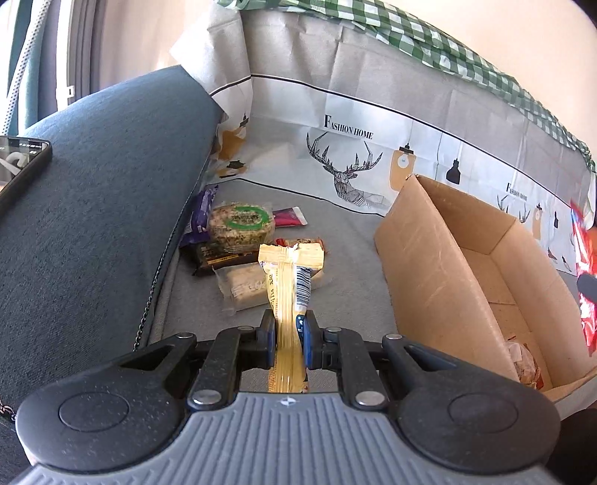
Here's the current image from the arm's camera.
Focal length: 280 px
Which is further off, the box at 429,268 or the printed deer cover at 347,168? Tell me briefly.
The printed deer cover is deeper.
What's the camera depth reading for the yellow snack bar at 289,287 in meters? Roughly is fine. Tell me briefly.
The camera is 0.15 metres from the yellow snack bar at 289,287.
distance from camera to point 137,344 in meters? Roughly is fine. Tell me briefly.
0.19 metres from the camera.
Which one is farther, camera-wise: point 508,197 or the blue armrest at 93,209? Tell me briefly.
That's point 508,197.
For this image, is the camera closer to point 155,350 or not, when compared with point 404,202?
yes
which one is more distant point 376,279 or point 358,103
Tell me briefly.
My answer is point 358,103.
